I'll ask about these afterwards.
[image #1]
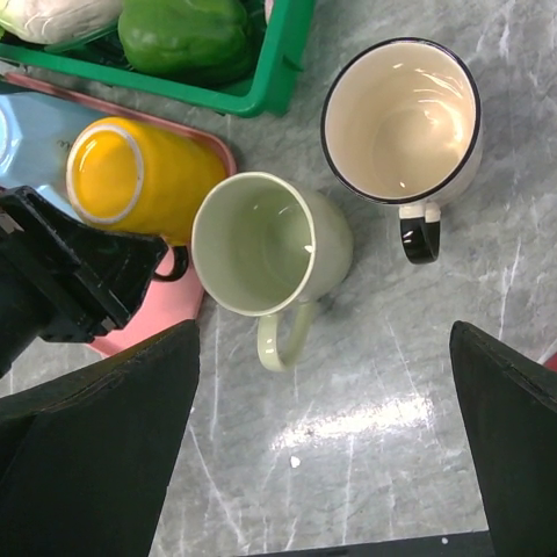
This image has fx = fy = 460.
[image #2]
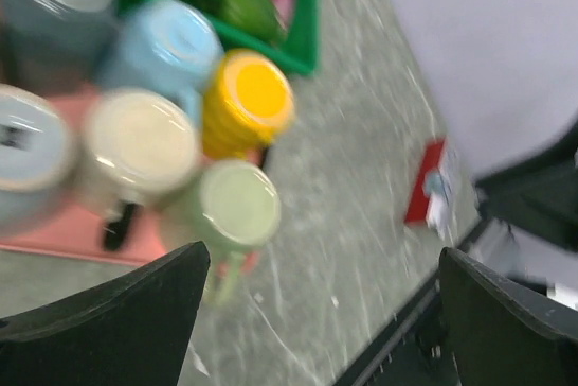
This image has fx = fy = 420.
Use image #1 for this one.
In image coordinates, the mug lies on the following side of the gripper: right.
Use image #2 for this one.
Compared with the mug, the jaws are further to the right in the image.
